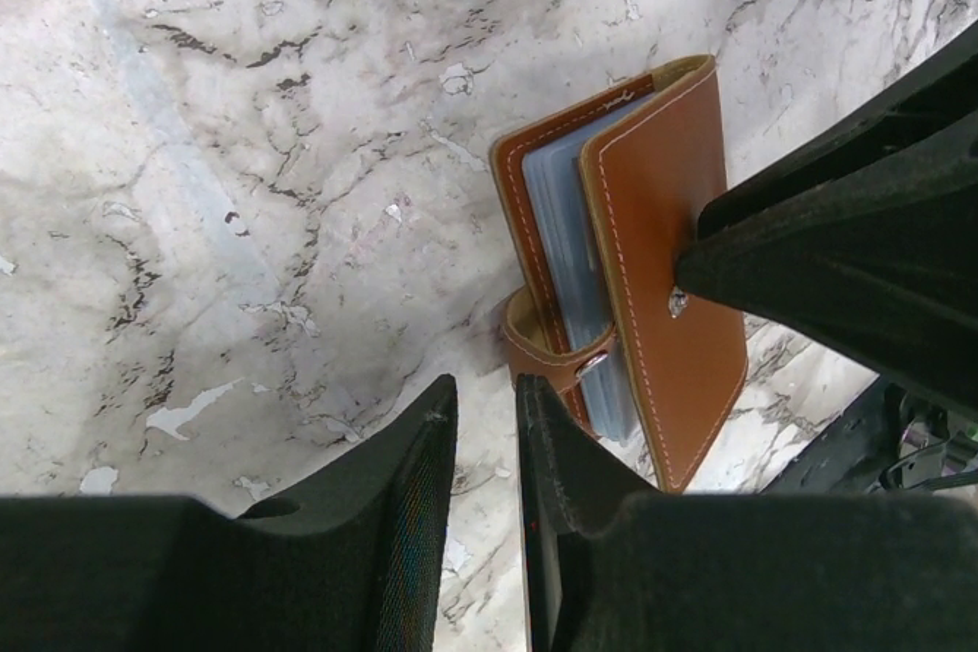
Say whether the arm needs to shift left or right to align with the wallet. Right
Would the wallet remain out ahead of the end effector after it moves 74 mm forward? Yes or no? No
